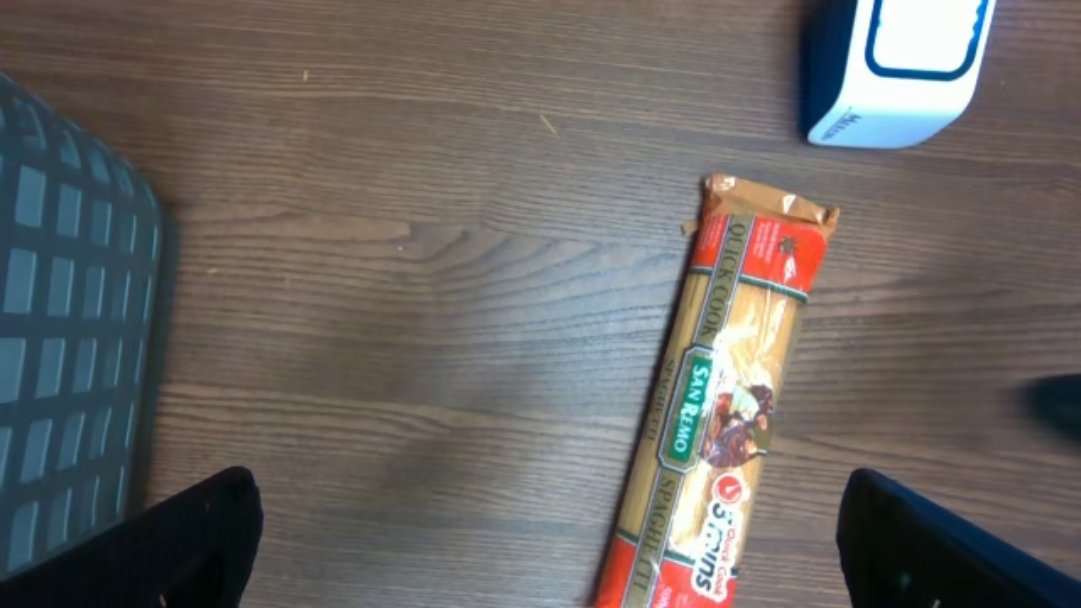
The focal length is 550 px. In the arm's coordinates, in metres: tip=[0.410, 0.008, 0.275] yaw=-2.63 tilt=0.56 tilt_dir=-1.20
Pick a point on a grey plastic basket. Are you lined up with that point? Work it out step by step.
Grey plastic basket: at (80, 213)
Spot straight below the gripper: (504, 396)
Offset right in the image ≈ -0.212 m
Offset up in the image ≈ 0.094 m
Image right, in the arm's axes = (cos(yaw), sin(yaw)) = (cos(-2.63), sin(-2.63)) = (-0.872, -0.490)
Image up, in the arm's axes = (-sin(yaw), cos(yaw)) = (0.490, -0.872)
Move = offset right × image right + offset up × image up = -0.212 × (-0.872, -0.490) + 0.094 × (0.490, -0.872) = (0.231, 0.022) m
New position = tip + move = (0.410, 0.008) + (0.231, 0.022) = (0.641, 0.030) m
Length of the move = √(0.231² + 0.022²) = 0.232 m
Lined up (within 0.02 m)? 0.232 ≥ 0.02, so no
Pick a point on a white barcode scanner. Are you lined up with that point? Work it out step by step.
White barcode scanner: at (890, 49)
Spot straight below the gripper: (504, 396)
Offset right in the image ≈ 0.239 m
Offset up in the image ≈ 0.223 m
Image right, in the arm's axes = (cos(yaw), sin(yaw)) = (cos(-2.63), sin(-2.63)) = (-0.872, -0.490)
Image up, in the arm's axes = (-sin(yaw), cos(yaw)) = (0.490, -0.872)
Move = offset right × image right + offset up × image up = 0.239 × (-0.872, -0.490) + 0.223 × (0.490, -0.872) = (-0.099, -0.312) m
New position = tip + move = (0.410, 0.008) + (-0.099, -0.312) = (0.311, -0.304) m
Length of the move = √((-0.099)² + (-0.312)²) = 0.327 m
Lined up (within 0.02 m)? 0.327 ≥ 0.02, so no
